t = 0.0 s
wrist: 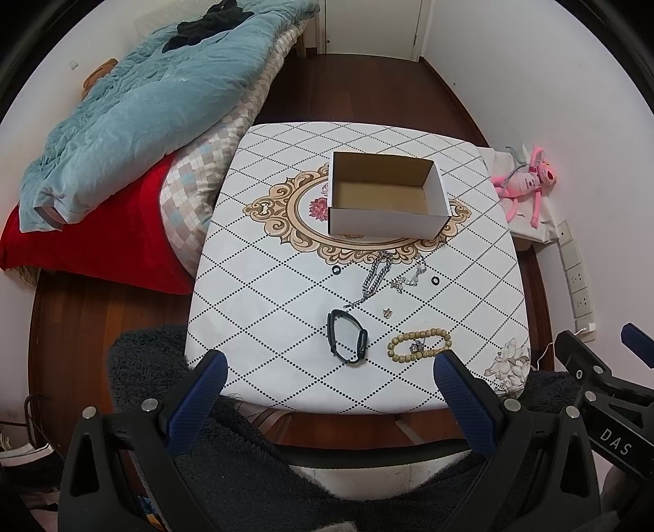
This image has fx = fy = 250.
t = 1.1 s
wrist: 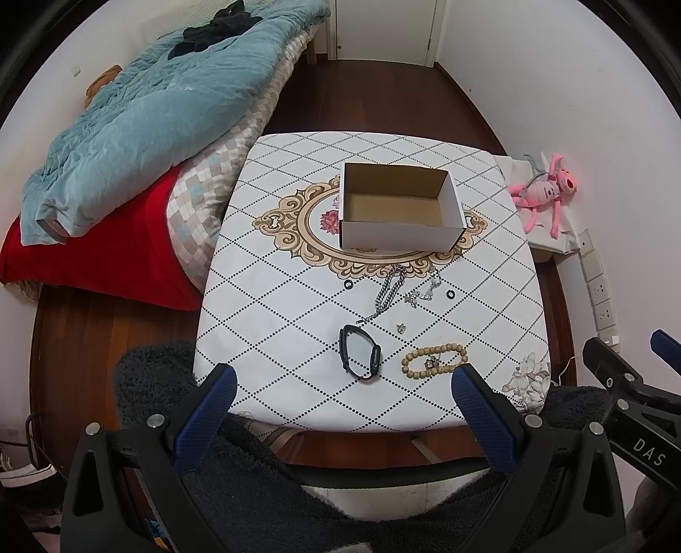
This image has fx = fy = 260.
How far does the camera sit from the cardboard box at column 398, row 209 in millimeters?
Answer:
around 415 millimetres
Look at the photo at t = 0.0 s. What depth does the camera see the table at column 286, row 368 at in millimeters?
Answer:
around 313 millimetres
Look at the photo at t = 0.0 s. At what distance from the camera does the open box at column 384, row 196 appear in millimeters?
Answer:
around 408 millimetres
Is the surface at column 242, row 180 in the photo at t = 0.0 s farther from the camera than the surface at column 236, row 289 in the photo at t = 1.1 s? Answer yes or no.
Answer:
yes
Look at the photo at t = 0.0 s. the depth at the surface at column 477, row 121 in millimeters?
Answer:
around 1038 millimetres
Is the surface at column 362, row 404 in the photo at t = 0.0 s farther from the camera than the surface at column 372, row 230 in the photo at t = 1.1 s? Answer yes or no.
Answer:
no
